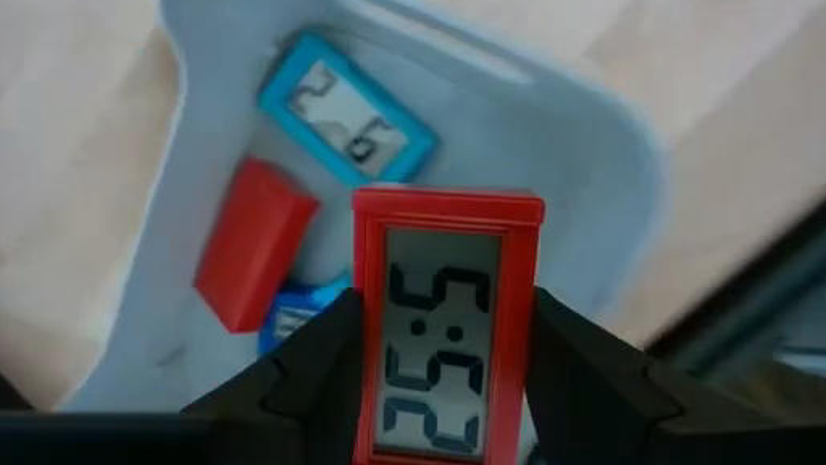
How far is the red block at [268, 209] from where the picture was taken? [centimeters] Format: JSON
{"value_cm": 20.4}
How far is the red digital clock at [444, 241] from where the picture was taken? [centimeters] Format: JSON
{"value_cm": 9.6}
